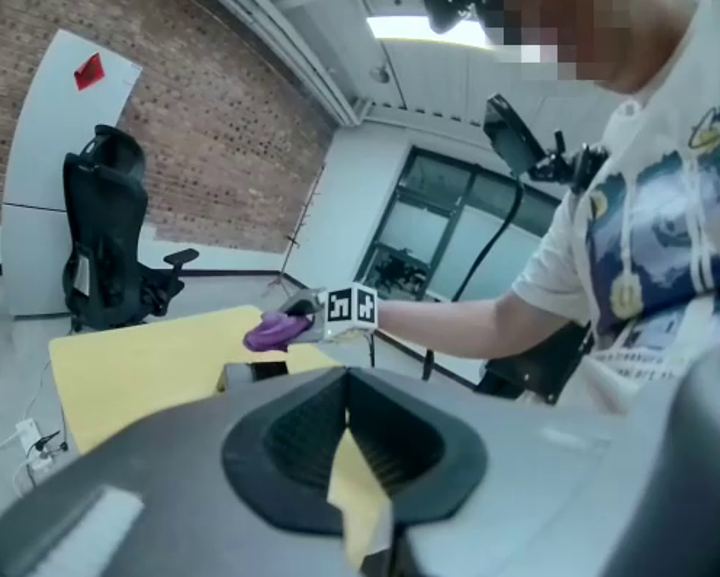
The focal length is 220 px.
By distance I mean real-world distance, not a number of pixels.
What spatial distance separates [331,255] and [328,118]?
186.0cm

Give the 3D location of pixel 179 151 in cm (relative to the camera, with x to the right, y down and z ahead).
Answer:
(-142.9, -106.2, 121.3)

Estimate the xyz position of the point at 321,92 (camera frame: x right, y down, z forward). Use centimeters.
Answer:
(-38.5, -213.0, 183.1)

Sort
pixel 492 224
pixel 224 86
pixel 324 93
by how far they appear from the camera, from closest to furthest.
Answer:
pixel 224 86 < pixel 324 93 < pixel 492 224

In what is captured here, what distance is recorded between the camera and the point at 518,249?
2358 millimetres

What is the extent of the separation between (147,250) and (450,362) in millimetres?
3336

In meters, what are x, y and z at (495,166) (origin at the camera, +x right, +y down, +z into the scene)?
(1.666, -1.420, 2.207)

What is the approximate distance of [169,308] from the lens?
130.7 cm

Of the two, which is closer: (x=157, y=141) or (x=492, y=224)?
(x=157, y=141)

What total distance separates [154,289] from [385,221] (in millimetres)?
2609

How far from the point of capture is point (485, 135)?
1.955 m

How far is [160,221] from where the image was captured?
1.372m

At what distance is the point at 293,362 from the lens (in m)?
0.553

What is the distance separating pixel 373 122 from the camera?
250.0cm

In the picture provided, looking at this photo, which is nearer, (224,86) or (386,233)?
(224,86)

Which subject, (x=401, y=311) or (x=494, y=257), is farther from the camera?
(x=494, y=257)

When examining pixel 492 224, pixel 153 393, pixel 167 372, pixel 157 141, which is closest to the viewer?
pixel 153 393

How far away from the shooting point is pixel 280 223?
2.648m

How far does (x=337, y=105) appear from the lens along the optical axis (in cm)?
201.8

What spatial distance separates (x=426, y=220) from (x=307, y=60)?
222.8 cm

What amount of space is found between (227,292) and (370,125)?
2.760 metres

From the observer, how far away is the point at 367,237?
2.702 meters

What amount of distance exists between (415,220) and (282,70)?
2318 millimetres
